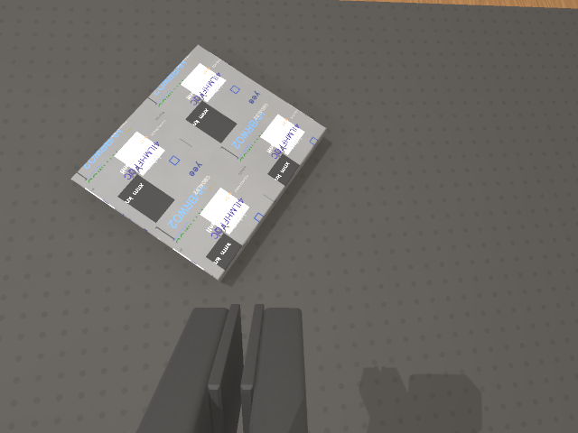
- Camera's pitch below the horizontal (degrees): 74 degrees
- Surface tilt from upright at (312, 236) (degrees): 90 degrees
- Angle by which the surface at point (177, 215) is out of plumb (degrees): 90 degrees
